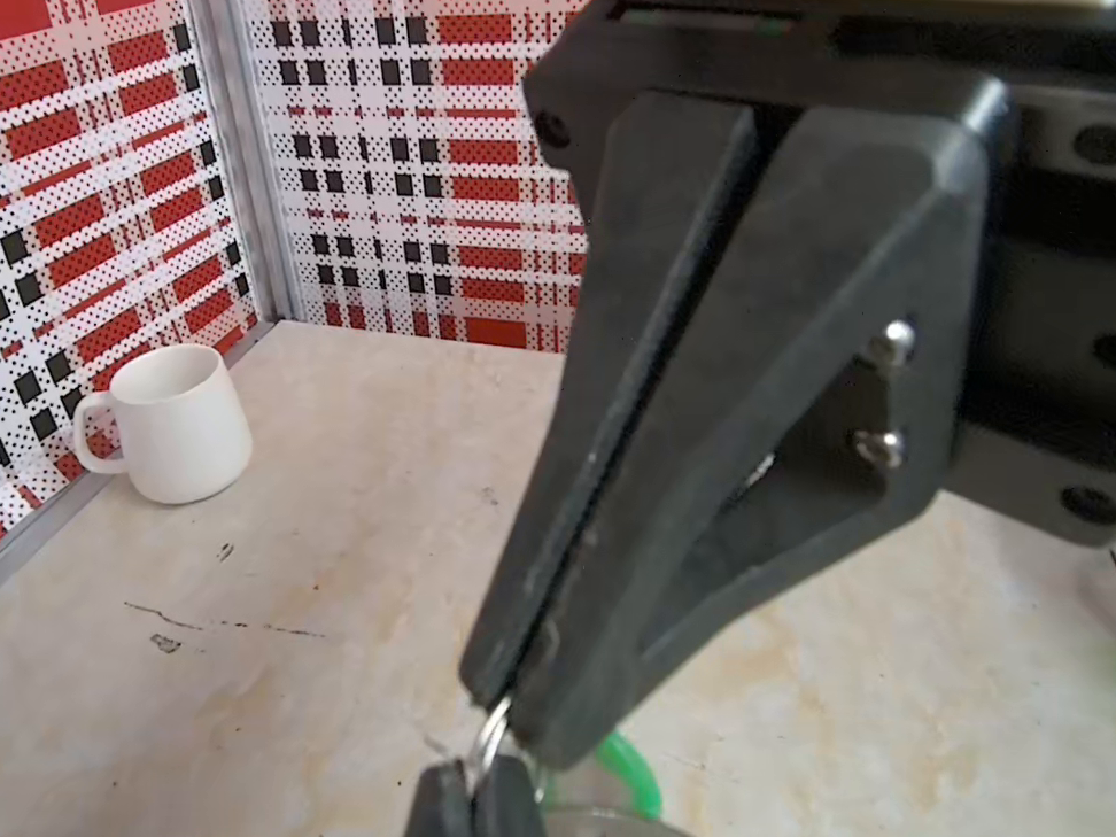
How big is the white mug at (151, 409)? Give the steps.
Physical size ≈ 11.2 cm
Opposite edges: (134, 357), (183, 503)
Size in pixels = sqrt((183 - 134)^2 + (503 - 357)^2) = 154 px
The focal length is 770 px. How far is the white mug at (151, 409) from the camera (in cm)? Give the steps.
Depth = focal length * physical size / size in pixels = 770 * 11.2 / 154 = 56.0 cm
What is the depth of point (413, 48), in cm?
70.9
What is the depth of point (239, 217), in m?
0.834
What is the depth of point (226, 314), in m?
0.836
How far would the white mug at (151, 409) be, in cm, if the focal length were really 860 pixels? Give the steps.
Depth = focal length * physical size / size in pixels = 860 * 11.2 / 154 = 62.5 cm
